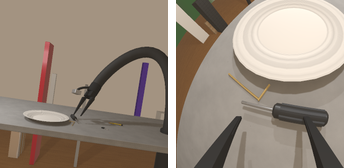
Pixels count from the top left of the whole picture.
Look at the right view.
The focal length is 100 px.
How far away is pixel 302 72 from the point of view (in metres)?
0.128

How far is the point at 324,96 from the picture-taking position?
0.404 feet

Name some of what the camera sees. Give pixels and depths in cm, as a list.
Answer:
- plate (293, 39): 16.0 cm
- hex key (249, 91): 16.5 cm
- screwdriver (295, 113): 11.3 cm

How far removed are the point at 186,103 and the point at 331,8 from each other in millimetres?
446

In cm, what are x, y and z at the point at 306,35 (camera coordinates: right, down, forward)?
(8.2, -9.1, 15.3)

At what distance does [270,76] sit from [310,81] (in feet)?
0.203

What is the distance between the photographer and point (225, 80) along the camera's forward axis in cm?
19.5

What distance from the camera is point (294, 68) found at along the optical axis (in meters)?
0.136

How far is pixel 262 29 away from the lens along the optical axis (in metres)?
0.192

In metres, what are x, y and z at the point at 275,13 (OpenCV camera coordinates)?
(0.028, -0.169, 0.196)

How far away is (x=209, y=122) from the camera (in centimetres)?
18.8

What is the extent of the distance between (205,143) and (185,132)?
10.3 centimetres

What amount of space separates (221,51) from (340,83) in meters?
0.255

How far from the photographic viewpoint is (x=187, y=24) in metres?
1.354

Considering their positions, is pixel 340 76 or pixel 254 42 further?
pixel 254 42

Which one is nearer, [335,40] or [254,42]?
[335,40]

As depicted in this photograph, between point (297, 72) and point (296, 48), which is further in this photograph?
point (296, 48)

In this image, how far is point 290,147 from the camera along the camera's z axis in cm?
12.3
